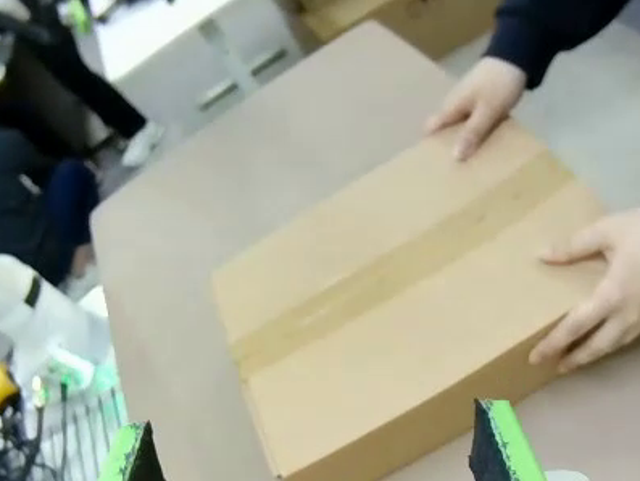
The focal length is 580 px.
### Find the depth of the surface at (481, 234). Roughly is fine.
about 50cm

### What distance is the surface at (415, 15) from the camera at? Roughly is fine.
about 210cm

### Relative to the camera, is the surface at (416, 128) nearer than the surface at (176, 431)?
no

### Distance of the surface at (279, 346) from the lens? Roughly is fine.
about 51cm

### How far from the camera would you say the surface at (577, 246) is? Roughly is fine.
about 43cm

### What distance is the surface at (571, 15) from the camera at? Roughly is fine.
about 52cm

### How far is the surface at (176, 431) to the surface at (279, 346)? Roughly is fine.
about 22cm

